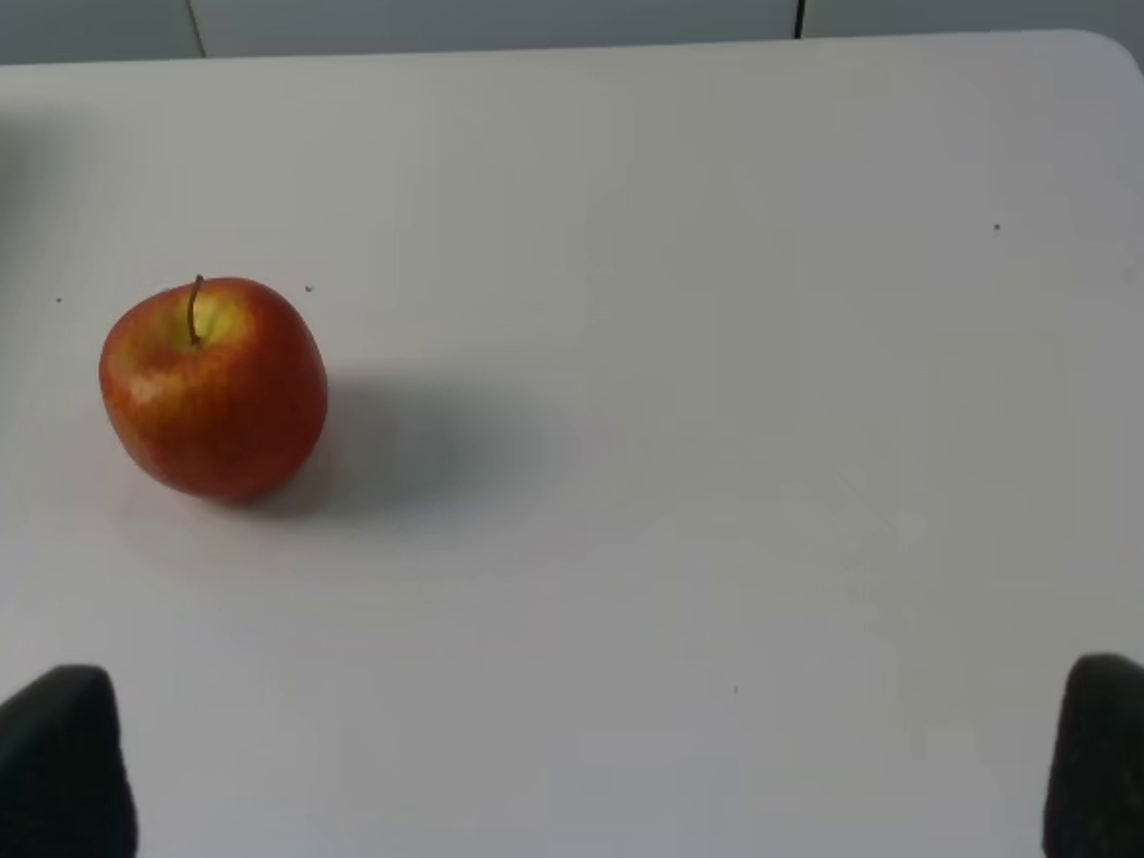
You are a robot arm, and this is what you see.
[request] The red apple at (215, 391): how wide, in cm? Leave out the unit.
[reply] 7.7
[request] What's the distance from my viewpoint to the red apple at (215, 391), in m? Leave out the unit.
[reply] 0.418
